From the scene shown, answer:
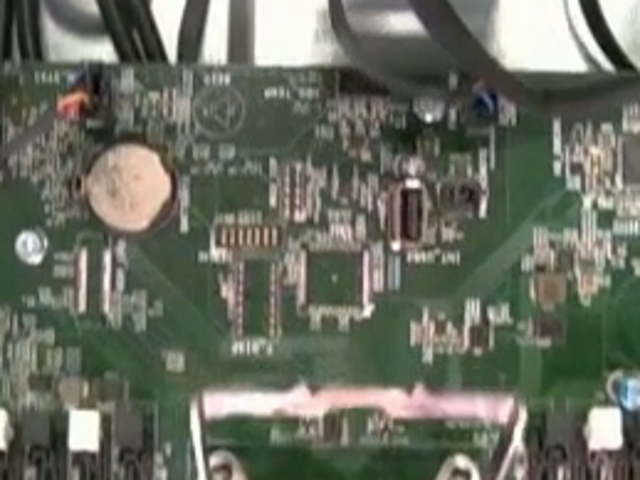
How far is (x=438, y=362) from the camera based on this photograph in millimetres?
235

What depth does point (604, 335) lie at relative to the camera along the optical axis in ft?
0.776

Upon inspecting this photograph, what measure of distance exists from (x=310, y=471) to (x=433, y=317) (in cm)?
4.6

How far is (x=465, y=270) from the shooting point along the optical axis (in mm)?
235

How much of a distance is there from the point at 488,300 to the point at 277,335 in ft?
0.166

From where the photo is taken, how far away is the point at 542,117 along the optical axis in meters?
0.236

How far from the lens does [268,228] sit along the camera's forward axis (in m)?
0.234

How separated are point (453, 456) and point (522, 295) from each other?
0.135 feet

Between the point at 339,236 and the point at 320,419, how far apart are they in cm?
4.3

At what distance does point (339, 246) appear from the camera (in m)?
0.234

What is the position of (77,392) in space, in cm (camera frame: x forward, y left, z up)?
(23.0, 5.7, -3.5)

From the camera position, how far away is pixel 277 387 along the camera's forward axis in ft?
0.765

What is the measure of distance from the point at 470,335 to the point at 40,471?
0.344ft

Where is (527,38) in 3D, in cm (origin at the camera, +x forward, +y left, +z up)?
(24.9, -5.3, 5.1)

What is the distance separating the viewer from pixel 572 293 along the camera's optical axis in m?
0.236

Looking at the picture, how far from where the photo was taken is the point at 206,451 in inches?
9.04

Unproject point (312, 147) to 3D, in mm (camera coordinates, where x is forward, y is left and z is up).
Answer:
(234, 2, 22)

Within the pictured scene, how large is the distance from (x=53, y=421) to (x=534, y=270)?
116 mm
